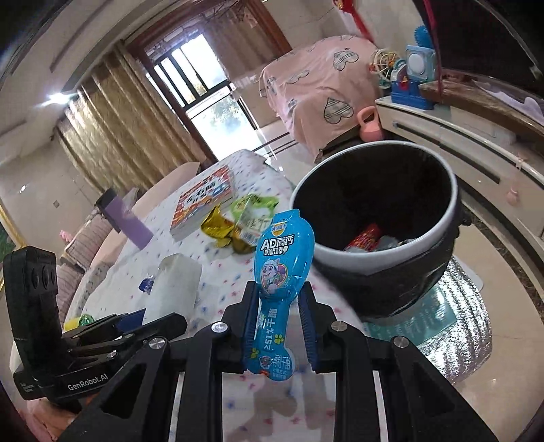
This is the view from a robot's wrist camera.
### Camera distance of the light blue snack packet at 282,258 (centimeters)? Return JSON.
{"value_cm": 11.6}

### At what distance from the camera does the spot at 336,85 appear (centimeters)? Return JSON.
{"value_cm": 106.4}

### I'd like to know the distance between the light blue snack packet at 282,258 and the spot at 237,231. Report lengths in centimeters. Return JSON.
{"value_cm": 15.5}

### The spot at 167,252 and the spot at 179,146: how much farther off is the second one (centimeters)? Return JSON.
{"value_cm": 158.4}

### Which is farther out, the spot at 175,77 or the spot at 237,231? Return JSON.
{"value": "spot at 175,77"}

